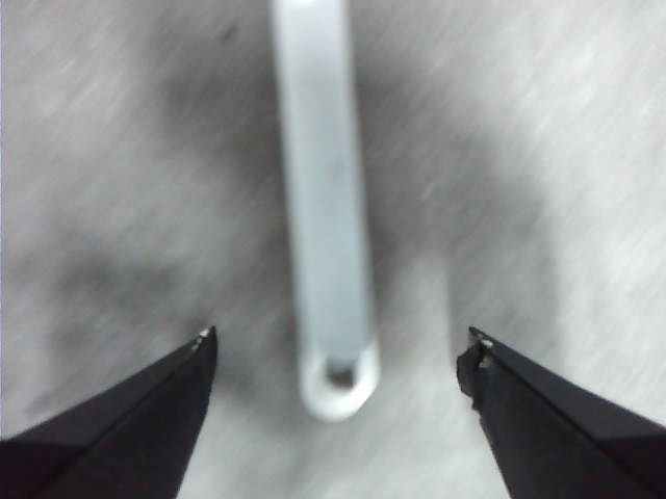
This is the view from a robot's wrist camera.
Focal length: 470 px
Current distance from fingertips to the handle?
=> 0.042 m.
